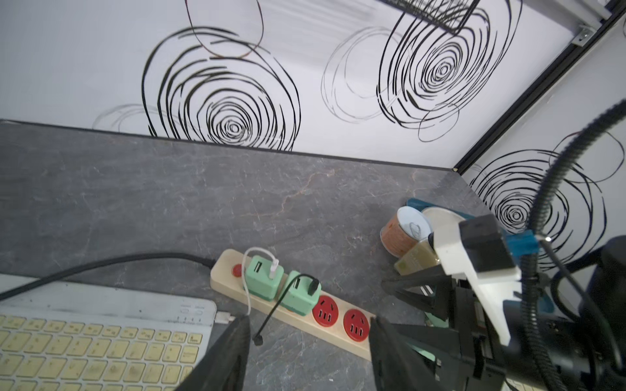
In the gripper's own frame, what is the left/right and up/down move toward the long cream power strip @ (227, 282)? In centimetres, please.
10.6 centimetres left; 12.6 centimetres down

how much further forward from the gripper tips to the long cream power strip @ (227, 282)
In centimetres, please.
about 13.9 centimetres

